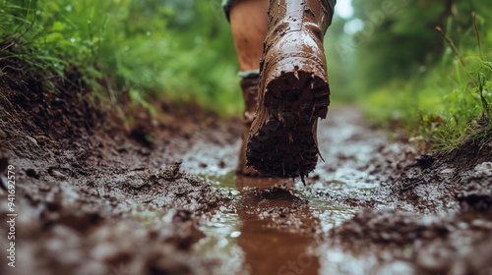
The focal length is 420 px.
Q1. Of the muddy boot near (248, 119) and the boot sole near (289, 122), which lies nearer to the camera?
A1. the boot sole

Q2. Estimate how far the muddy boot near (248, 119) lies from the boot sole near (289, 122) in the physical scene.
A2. 7.7 in

